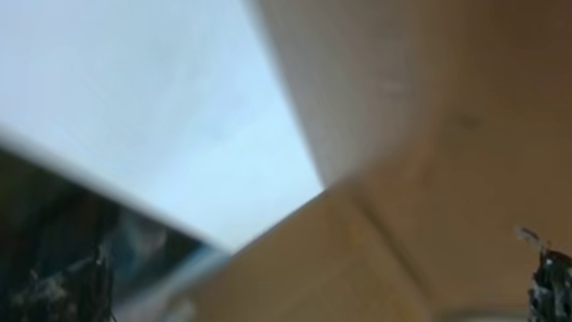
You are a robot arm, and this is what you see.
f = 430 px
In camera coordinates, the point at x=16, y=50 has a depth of 44 cm.
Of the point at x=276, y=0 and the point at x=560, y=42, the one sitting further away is the point at x=276, y=0.
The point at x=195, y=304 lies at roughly 134 cm from the camera.
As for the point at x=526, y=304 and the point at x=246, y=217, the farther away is the point at x=246, y=217.
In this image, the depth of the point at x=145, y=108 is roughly 62 cm.
